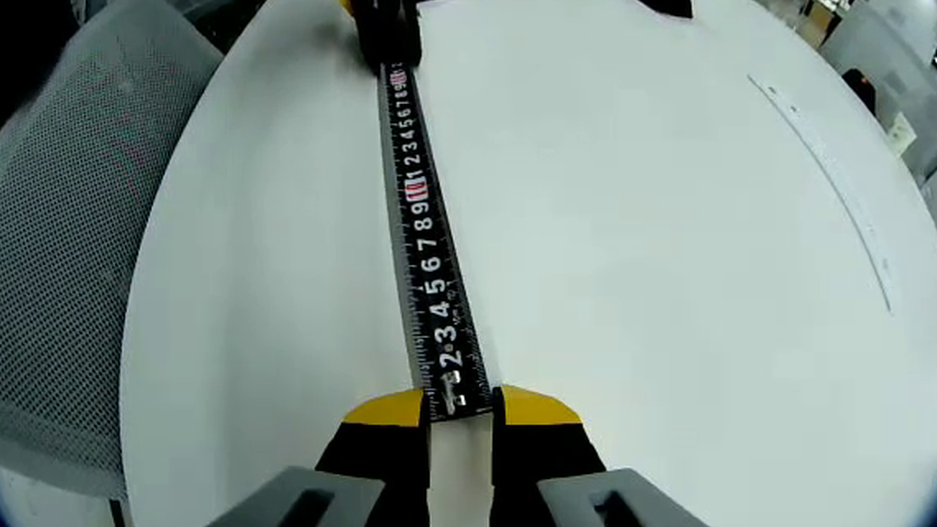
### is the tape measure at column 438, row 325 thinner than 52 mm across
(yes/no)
Yes

